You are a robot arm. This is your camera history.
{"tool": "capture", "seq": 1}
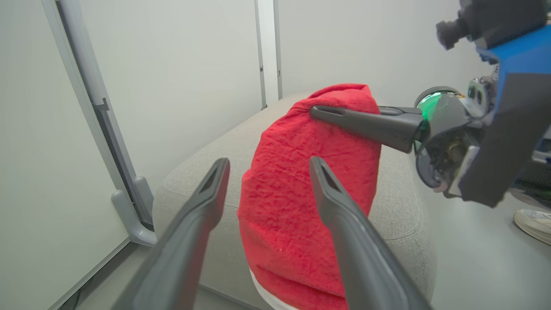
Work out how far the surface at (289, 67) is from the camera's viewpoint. 137.7 cm.
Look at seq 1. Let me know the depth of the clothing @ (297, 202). 17.5 cm.
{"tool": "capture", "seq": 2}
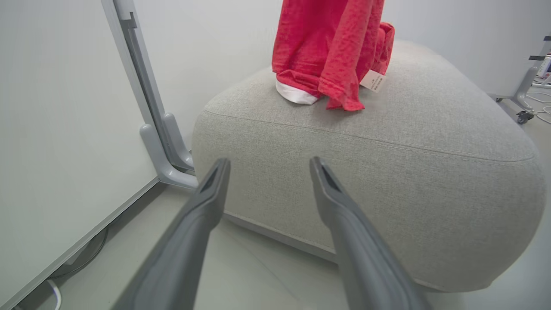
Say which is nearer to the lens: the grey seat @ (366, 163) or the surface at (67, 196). The grey seat @ (366, 163).
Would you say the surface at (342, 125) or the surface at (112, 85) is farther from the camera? The surface at (112, 85).
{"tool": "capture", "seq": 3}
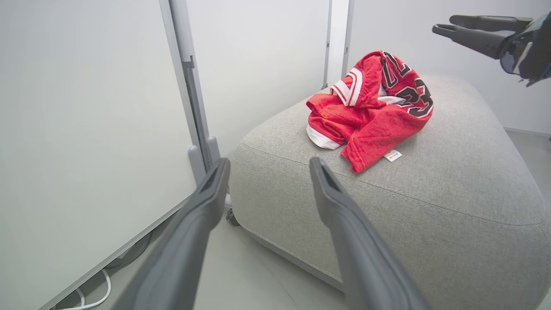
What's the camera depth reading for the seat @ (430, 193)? 28.9 cm.
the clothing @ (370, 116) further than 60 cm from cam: No.
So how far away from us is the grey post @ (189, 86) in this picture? 62.1 cm.
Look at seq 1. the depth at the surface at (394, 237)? 29.3 cm.
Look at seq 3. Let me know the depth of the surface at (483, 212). 25.8 cm.
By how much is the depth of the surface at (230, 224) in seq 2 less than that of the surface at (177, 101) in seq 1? 22.8 cm.
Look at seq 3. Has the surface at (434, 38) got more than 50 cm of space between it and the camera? Yes.
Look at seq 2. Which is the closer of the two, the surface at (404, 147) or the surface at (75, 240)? The surface at (404, 147).
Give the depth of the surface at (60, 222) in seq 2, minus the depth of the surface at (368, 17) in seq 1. -66.6 cm.
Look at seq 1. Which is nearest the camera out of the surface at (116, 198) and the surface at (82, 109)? The surface at (82, 109).
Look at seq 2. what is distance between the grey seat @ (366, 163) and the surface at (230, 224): 42.8 cm.
